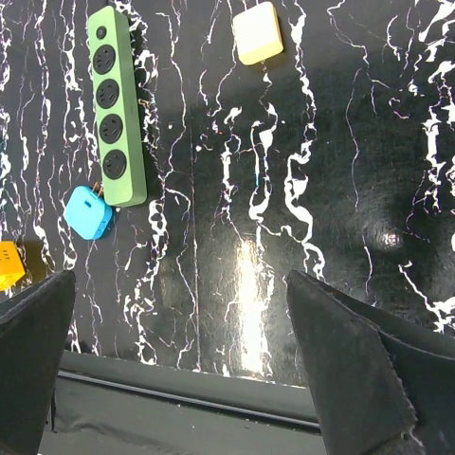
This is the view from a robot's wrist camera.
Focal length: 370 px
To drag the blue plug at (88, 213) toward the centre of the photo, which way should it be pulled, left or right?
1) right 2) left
1
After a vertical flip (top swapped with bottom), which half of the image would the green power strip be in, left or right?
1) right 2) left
2
